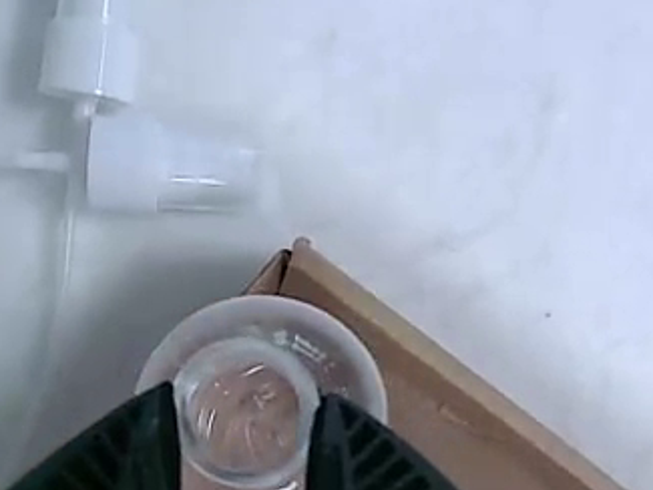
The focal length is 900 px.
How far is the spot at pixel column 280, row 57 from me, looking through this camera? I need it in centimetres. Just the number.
23.6

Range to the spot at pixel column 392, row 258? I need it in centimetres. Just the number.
23.0

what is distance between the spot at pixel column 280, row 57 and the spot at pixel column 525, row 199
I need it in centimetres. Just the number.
7.2

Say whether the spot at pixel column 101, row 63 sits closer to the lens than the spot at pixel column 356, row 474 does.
no

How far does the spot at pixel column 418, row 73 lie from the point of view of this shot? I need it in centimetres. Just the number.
23.8

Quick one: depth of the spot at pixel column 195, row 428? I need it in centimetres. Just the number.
15.0

